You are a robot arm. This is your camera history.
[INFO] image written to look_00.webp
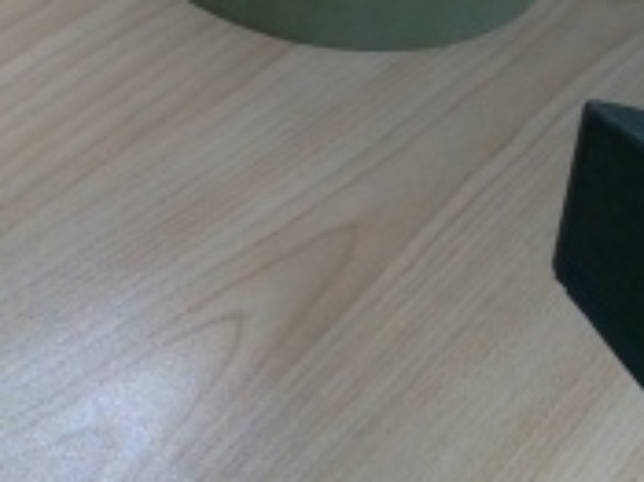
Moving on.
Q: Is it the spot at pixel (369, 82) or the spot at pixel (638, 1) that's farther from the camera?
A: spot at pixel (638, 1)
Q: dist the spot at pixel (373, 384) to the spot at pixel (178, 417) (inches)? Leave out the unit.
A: 1.7
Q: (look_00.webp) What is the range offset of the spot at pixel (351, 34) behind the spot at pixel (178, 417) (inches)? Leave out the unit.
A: 2.7
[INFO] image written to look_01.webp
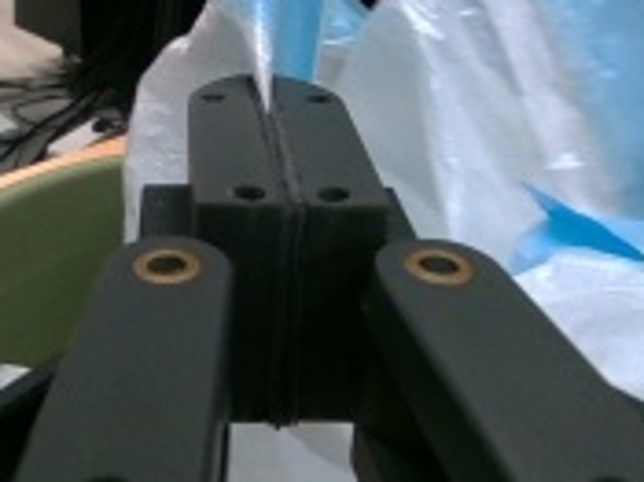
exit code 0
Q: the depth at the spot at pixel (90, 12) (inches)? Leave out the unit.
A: 71.5
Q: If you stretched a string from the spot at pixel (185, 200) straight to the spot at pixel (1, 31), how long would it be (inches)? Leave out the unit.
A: 104.1
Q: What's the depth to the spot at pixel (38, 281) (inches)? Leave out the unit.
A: 10.2
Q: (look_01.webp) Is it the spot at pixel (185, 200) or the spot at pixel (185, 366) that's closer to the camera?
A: spot at pixel (185, 366)
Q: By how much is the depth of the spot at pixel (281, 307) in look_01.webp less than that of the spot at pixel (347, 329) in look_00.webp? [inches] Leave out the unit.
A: 3.9
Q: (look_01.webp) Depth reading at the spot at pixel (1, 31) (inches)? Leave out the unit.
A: 96.0
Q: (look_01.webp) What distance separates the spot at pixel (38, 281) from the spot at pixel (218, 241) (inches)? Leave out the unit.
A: 7.6
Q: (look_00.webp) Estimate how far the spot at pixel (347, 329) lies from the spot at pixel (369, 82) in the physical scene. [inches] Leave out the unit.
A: 3.2
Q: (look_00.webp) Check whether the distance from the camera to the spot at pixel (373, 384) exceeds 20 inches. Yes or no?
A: no
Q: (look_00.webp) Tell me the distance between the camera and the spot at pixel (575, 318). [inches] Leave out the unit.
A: 8.0
